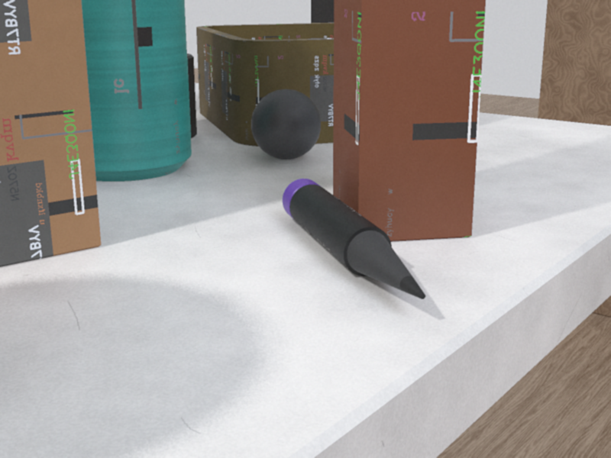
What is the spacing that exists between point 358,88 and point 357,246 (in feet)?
0.180

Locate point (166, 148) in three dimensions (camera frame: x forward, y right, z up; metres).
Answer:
(0.353, -0.060, 0.035)

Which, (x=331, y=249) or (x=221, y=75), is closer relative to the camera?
(x=331, y=249)

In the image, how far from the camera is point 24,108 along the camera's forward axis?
0.243 m

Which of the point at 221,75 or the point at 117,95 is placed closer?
the point at 117,95

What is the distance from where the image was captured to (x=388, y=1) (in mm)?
248

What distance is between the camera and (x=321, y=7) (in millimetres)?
3108

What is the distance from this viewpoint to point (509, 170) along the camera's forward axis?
0.371 metres

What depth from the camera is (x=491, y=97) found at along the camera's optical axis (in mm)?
4984

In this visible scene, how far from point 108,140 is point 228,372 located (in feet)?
0.606

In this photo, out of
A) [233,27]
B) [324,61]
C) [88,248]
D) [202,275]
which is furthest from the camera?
[233,27]

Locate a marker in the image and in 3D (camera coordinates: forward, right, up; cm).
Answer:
[347,235], at (23.8, 1.2, -0.2)

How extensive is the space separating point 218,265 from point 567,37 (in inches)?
63.52

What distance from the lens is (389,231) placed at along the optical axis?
27.1cm

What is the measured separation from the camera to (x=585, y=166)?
377 mm

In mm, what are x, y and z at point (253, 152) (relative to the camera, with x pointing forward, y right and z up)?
(411, -26, 39)

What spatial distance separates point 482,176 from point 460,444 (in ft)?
3.403

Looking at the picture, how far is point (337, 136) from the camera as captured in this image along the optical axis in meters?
0.296
